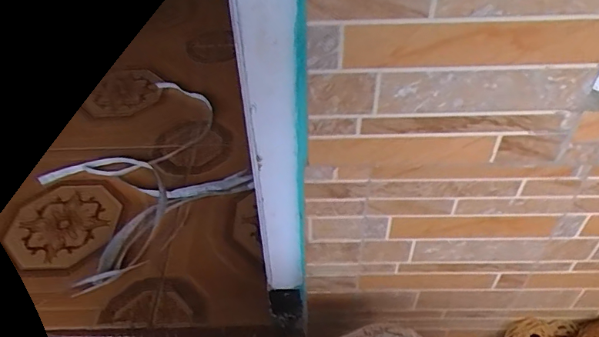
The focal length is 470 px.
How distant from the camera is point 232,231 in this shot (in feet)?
2.58

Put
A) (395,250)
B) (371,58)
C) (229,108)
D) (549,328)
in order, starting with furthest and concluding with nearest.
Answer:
(229,108) → (549,328) → (395,250) → (371,58)

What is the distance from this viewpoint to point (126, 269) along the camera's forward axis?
2.415ft

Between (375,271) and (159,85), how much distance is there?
721 millimetres

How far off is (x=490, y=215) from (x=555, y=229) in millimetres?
78

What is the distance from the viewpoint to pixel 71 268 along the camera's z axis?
2.436ft

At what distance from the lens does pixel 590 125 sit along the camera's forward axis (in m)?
0.40

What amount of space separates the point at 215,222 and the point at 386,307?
1.088 ft

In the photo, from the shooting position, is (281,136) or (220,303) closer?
(281,136)

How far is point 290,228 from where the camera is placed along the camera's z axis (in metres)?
0.52

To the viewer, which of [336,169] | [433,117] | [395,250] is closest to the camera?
[433,117]

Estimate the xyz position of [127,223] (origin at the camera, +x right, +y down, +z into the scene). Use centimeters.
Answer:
(-28.7, 9.2, 78.4)

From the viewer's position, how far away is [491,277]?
1.847 ft

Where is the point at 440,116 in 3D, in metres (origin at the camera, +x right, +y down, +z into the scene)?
(0.117, -0.043, 0.391)

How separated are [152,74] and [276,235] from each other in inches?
27.26

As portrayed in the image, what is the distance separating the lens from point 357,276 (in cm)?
56.1

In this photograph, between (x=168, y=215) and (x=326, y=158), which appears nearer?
(x=326, y=158)

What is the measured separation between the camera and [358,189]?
45.4cm

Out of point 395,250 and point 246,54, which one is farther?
point 395,250

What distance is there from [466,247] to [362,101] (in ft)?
0.79

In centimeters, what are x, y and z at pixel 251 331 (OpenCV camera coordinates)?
(-7.1, 24.0, 69.0)

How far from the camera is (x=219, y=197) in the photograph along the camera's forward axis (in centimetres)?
85.3

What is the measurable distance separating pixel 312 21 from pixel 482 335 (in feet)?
1.78
